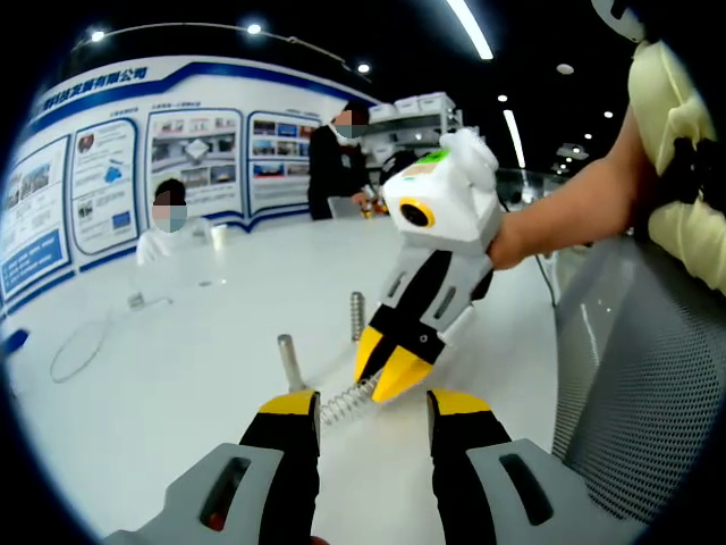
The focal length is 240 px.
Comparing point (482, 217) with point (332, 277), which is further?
point (332, 277)

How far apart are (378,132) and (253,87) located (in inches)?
65.73

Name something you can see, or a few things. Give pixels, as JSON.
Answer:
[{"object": "mesh chair", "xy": [635, 386]}]

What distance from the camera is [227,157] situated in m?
1.73

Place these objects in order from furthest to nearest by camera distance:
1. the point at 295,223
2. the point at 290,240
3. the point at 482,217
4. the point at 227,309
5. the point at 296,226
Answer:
the point at 295,223 > the point at 296,226 > the point at 290,240 > the point at 227,309 > the point at 482,217

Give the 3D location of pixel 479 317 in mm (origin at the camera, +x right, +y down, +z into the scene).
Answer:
(152, 53, 305)

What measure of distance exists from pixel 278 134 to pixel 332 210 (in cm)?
138.5

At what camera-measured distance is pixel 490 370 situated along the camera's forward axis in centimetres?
20.4

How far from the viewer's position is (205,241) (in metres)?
1.06

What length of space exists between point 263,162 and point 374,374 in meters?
2.48

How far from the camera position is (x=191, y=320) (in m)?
0.29

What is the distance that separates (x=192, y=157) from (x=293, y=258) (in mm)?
1868

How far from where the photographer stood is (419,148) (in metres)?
3.03

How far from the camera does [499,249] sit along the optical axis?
0.17 m

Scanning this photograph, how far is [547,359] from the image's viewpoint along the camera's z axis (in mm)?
205

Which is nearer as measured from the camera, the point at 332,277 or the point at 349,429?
the point at 349,429

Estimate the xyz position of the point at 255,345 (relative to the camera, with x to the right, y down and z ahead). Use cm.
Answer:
(-13.1, 7.7, 25.0)

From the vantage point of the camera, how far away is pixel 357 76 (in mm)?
2543
